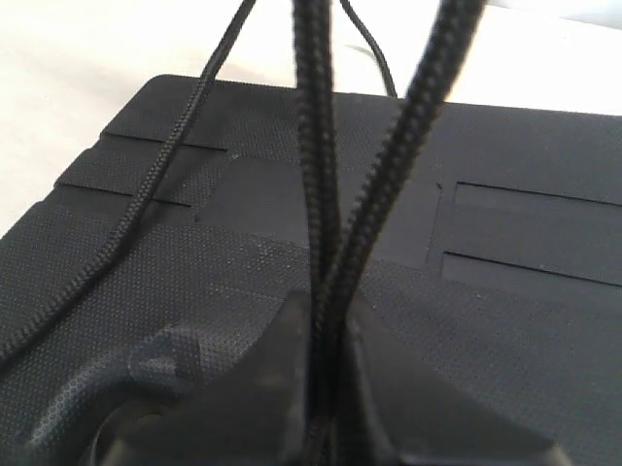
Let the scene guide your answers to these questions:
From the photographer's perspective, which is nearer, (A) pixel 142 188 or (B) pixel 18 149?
(A) pixel 142 188

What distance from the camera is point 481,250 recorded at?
0.578ft

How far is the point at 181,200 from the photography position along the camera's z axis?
0.21 m

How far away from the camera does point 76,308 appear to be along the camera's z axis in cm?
17.6

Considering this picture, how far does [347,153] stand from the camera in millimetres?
219

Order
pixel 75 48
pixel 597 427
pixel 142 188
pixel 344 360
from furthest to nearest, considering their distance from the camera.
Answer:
pixel 75 48 → pixel 142 188 → pixel 597 427 → pixel 344 360

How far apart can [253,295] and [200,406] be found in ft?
0.35

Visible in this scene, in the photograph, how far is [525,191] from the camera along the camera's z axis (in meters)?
0.19

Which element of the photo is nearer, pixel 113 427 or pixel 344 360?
pixel 344 360

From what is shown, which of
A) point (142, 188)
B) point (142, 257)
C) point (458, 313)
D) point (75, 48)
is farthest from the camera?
point (75, 48)

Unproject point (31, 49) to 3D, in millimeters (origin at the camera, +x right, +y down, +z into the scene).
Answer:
(-253, -149, 438)

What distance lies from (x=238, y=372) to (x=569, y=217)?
0.500 feet

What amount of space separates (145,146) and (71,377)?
0.12 metres

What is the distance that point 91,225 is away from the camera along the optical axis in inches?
7.95

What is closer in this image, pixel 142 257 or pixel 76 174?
pixel 142 257

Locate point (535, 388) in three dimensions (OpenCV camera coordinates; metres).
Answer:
(0.067, 0.052, 0.143)

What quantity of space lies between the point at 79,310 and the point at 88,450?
0.155 ft

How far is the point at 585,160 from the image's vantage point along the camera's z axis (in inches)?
7.91

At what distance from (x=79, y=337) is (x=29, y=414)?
0.088ft

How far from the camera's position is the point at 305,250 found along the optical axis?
0.18 metres

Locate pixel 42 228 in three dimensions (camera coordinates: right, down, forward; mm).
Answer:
(-113, 6, 204)

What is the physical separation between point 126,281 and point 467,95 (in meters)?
0.26

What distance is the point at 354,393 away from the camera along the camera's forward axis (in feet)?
0.24
